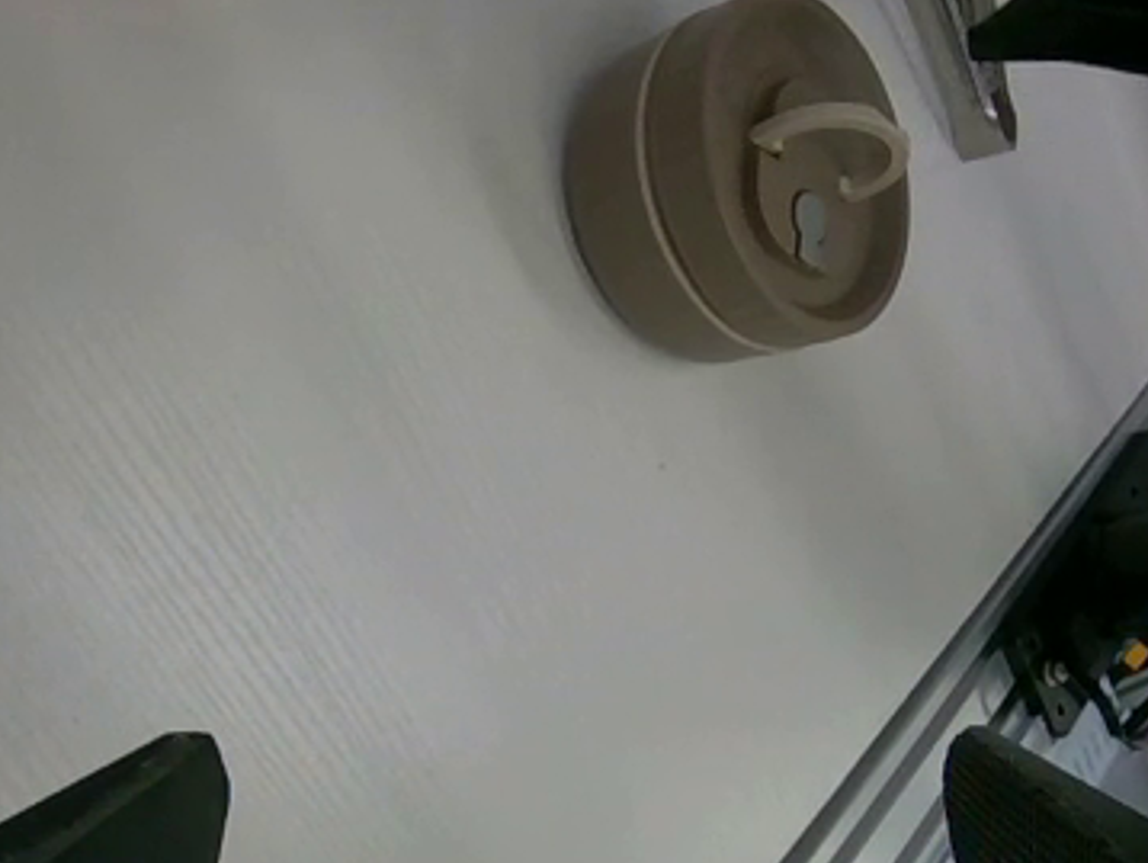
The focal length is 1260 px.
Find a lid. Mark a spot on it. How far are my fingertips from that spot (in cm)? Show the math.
Where the fingertips would meet: at (572, 763), depth ≈ 14.9 cm
Lid: at (787, 229), depth ≈ 40.3 cm
Ahead = object depth - fingertip depth = 40.3 - 14.9 = 25.4 cm
Right of the fingertips ≈ 7.1 cm
Down from the fingertips ≈ -13.9 cm
Distance = sqrt(ahead^2 + right^2 + down^2) = sqrt(25.4^2 + 7.1^2 + (-13.9)^2) = 29.8 cm
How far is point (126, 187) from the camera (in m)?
0.321
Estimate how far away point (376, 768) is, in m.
0.363
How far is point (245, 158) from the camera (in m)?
0.343
